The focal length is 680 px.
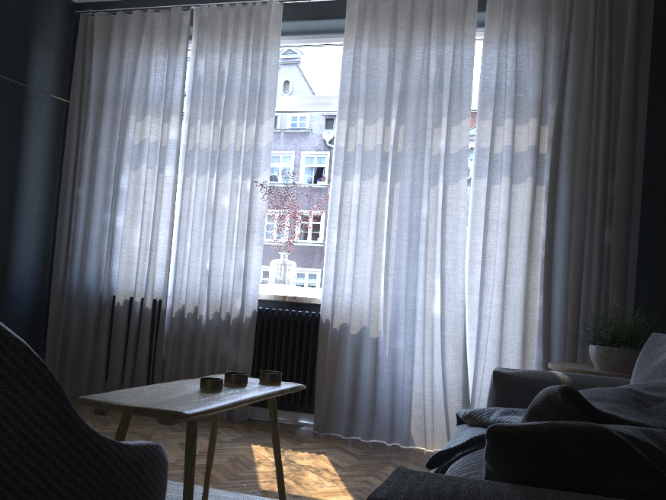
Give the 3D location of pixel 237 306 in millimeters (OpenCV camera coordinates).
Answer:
(-624, 371, 4414)

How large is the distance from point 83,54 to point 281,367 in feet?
8.90

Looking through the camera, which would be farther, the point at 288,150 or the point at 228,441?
the point at 288,150

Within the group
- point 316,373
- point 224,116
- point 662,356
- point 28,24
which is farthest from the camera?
point 28,24

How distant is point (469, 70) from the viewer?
13.6 feet

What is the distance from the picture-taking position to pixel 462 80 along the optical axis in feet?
13.5

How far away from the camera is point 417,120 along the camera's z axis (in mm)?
4151

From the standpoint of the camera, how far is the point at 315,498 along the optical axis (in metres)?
2.76

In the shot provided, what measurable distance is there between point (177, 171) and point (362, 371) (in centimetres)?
185

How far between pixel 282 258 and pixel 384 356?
1031 millimetres

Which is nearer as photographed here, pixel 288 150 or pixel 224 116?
pixel 224 116

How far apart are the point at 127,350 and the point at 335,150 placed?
197 centimetres

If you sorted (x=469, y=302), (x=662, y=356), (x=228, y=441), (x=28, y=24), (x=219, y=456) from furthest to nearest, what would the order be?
(x=28, y=24) > (x=469, y=302) > (x=228, y=441) > (x=219, y=456) > (x=662, y=356)

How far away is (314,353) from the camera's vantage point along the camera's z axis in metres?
4.32

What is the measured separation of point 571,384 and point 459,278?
1.38 meters

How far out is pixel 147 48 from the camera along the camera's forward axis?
15.8 ft

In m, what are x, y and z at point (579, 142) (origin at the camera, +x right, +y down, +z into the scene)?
(1.41, -0.62, 3.86)

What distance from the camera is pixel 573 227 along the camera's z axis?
3.83 metres

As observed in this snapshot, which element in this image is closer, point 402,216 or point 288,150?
point 402,216

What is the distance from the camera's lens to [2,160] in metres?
4.67

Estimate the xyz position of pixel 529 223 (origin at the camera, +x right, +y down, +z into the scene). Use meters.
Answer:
(1.14, -0.15, 3.92)

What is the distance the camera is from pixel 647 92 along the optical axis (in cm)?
382

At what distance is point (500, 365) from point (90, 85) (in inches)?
138
